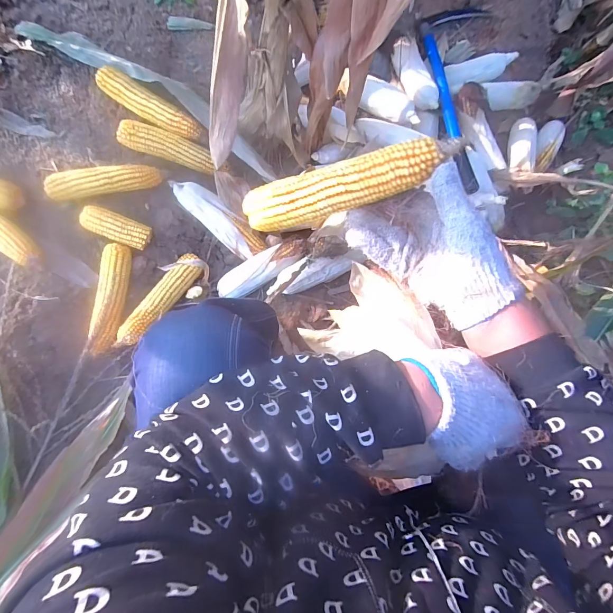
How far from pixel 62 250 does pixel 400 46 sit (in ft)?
2.864

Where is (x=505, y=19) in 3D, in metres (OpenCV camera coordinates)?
(0.510, -0.737, 0.876)

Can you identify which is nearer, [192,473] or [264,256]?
[192,473]

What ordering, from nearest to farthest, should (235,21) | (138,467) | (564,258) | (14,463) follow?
(138,467), (235,21), (14,463), (564,258)

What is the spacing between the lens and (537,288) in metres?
0.713

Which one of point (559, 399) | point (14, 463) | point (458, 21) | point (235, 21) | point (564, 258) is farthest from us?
point (458, 21)

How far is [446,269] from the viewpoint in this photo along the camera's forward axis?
0.342 m

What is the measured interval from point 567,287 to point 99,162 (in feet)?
3.536

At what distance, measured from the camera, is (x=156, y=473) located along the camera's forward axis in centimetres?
21.0

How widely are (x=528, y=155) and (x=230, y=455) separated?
34.42 inches

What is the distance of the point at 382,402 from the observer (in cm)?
25.5

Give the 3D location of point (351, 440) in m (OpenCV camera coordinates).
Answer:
(0.032, 0.095, 0.242)

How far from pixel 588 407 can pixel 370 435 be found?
19.8 centimetres

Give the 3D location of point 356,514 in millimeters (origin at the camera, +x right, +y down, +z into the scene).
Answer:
(44, 183, 301)

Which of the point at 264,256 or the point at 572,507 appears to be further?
the point at 264,256

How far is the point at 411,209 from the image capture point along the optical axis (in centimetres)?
37.7

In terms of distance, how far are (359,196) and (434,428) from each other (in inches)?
9.54

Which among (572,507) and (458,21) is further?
(458,21)

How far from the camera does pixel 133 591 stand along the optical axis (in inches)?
5.98

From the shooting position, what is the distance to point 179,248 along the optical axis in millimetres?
775

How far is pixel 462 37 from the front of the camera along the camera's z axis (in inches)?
35.17

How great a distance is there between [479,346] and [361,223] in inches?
6.94

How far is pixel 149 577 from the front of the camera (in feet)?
0.524
